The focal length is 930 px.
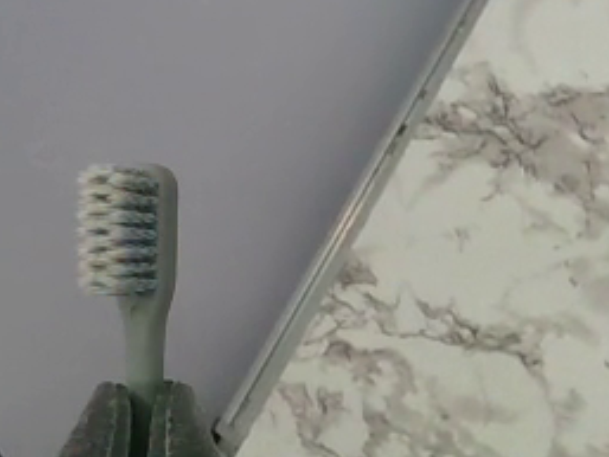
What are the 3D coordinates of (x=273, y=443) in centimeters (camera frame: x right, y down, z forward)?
(-2.2, 14.6, 62.4)

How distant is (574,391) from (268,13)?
33.3 cm

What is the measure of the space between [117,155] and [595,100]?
30.1cm

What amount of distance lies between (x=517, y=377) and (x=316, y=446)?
146 millimetres

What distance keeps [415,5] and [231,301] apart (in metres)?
0.26

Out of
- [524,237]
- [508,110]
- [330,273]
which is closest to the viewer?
[524,237]

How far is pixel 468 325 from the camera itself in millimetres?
557

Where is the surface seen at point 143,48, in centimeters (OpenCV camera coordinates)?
(-10.8, -11.9, 61.8)

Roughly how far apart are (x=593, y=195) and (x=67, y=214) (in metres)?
0.33

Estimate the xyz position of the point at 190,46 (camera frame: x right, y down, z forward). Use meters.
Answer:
(-0.079, -0.123, 0.636)

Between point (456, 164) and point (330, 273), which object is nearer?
point (456, 164)

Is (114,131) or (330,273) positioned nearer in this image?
(114,131)

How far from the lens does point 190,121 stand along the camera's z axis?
0.65 meters

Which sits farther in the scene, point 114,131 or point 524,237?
point 114,131

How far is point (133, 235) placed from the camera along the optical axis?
13.9 cm

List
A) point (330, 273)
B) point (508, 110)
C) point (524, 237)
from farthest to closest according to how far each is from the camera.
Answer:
1. point (330, 273)
2. point (508, 110)
3. point (524, 237)

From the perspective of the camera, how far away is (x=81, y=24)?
0.59 metres

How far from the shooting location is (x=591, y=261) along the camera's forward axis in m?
0.52

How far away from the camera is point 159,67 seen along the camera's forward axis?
62.7 centimetres

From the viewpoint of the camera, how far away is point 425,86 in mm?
705

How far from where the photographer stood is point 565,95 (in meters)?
0.59

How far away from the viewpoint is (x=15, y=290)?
1.994ft

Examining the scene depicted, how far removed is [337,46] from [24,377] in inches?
12.96
